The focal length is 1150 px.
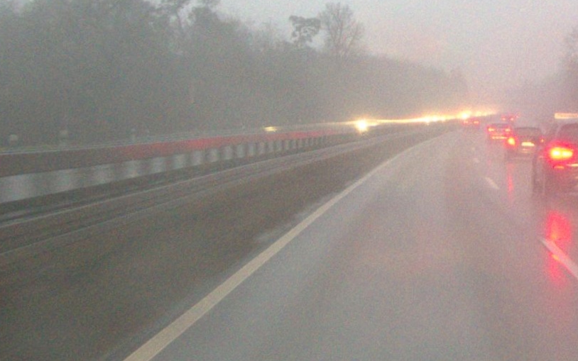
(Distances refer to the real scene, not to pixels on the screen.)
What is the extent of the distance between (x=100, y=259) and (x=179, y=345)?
4.82 meters

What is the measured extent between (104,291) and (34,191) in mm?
1486

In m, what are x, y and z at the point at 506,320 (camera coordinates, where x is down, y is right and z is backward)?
(1.05, 1.70, -8.93)

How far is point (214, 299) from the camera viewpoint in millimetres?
10047

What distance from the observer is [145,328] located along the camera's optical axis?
8.76m

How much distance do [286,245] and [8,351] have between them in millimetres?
6918

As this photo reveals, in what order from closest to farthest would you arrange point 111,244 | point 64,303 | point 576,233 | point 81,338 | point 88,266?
1. point 81,338
2. point 64,303
3. point 88,266
4. point 111,244
5. point 576,233

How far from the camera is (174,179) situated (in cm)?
1661

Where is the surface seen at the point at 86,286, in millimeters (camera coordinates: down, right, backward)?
(907, -1810, -10785)

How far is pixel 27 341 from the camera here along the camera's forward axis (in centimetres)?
814

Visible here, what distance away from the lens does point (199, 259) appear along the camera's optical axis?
1270 cm

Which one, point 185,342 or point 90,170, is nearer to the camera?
point 185,342

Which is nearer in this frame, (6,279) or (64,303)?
(64,303)

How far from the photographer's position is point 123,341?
811cm

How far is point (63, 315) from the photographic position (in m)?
9.07

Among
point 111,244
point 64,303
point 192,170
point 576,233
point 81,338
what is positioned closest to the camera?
point 81,338

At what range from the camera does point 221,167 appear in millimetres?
20487

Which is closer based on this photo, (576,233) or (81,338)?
(81,338)

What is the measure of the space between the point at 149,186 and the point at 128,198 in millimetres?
1836

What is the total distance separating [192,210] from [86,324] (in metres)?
9.26

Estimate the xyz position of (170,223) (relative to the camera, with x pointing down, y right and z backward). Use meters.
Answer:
(0.57, -1.65, -16.56)

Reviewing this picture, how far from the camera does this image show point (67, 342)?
27.0 feet

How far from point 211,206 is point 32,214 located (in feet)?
27.6
